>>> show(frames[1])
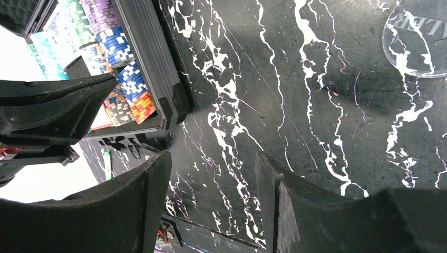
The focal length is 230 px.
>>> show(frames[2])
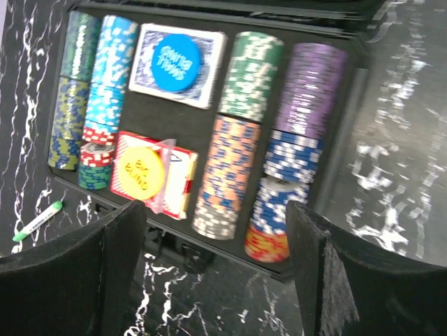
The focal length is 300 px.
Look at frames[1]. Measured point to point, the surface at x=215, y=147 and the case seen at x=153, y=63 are thirteen centimetres apart.
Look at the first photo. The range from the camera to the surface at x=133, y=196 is nine centimetres.
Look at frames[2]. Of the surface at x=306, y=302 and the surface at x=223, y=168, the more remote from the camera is the surface at x=223, y=168.
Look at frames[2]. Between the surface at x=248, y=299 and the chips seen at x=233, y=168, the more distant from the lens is the surface at x=248, y=299.
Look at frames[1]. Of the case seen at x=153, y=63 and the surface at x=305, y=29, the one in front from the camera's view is the surface at x=305, y=29.
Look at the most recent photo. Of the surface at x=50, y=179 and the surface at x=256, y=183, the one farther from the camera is the surface at x=50, y=179.
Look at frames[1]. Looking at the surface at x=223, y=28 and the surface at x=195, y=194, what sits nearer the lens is the surface at x=223, y=28.
